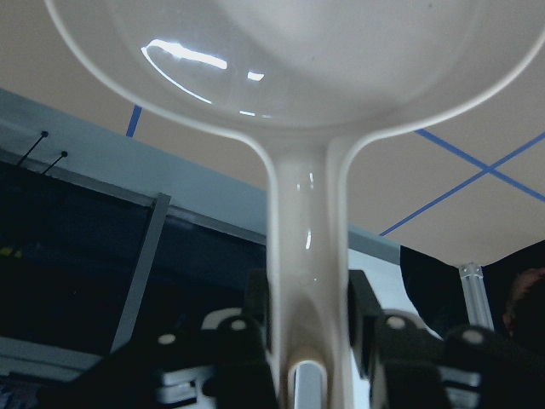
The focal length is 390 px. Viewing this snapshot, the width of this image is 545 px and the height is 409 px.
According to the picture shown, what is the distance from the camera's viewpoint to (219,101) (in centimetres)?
18.8

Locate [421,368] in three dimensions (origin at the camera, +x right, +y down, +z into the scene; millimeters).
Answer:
(31, 35, 84)

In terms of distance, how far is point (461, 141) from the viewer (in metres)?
0.503

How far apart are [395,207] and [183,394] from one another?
1.836 feet

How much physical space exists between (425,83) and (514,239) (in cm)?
58.1

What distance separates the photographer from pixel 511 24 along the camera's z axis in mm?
159

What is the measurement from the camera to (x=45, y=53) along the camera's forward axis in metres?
0.457

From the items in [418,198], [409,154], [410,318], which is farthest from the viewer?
[418,198]

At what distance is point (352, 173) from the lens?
1.861 feet

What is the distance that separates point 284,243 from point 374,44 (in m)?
0.107

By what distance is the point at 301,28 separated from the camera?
0.184m

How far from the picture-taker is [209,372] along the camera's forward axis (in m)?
0.097

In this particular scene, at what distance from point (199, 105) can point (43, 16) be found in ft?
1.184

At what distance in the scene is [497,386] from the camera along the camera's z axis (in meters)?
0.094

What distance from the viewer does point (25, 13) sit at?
421mm

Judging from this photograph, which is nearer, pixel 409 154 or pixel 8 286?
pixel 409 154

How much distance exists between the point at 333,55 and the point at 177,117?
8.2 centimetres

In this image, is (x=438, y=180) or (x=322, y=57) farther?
(x=438, y=180)

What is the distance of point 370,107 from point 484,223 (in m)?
0.531

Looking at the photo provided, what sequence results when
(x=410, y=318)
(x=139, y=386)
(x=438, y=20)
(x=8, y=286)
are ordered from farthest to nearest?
(x=8, y=286) → (x=438, y=20) → (x=410, y=318) → (x=139, y=386)

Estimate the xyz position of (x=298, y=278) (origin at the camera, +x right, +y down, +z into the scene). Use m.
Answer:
(0.008, 0.026, 0.138)

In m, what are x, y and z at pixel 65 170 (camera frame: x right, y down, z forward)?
(-0.759, -0.118, 1.414)

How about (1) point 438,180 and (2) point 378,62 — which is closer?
(2) point 378,62
